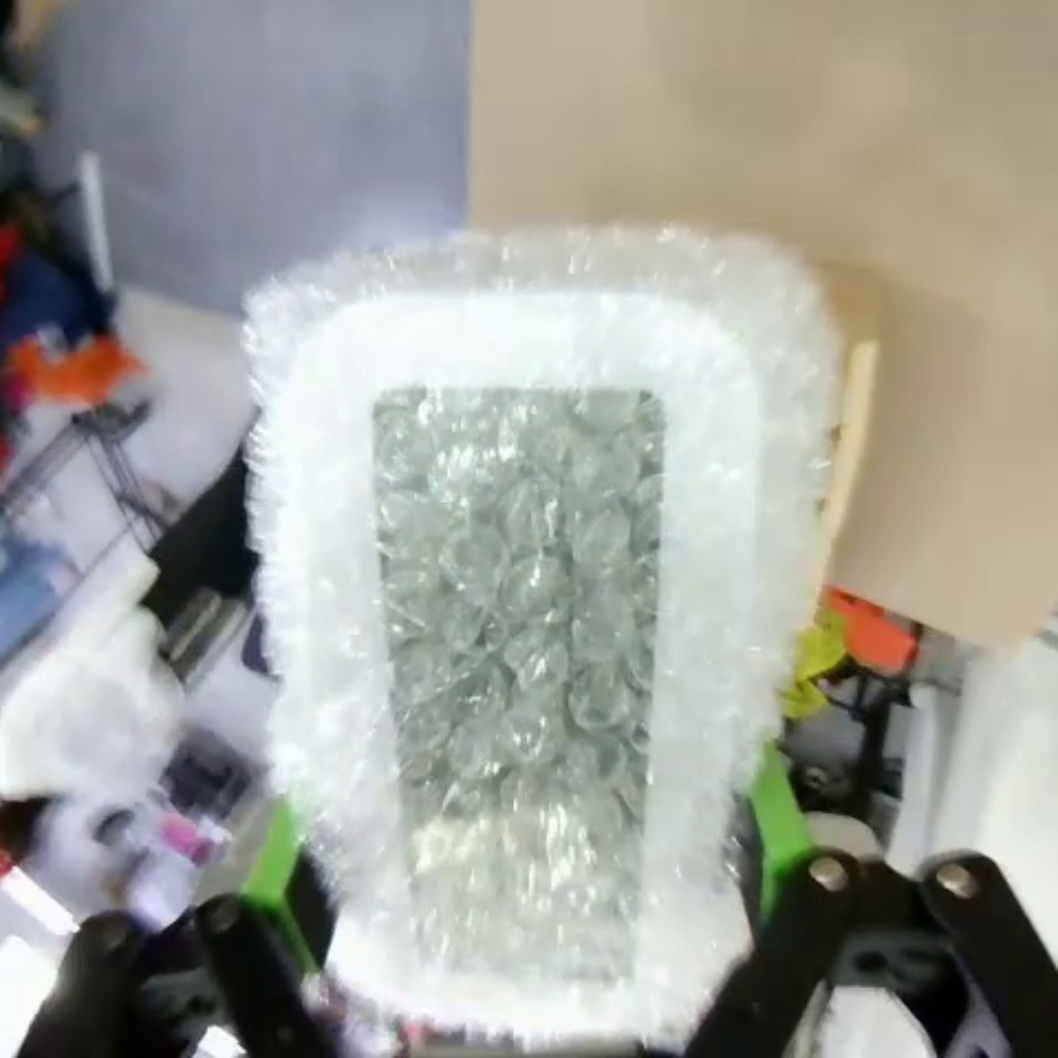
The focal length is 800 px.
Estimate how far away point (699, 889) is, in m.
0.116
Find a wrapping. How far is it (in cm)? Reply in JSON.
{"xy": [541, 446], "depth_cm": 9.9}
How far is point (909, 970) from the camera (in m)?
0.087
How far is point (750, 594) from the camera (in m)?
0.102
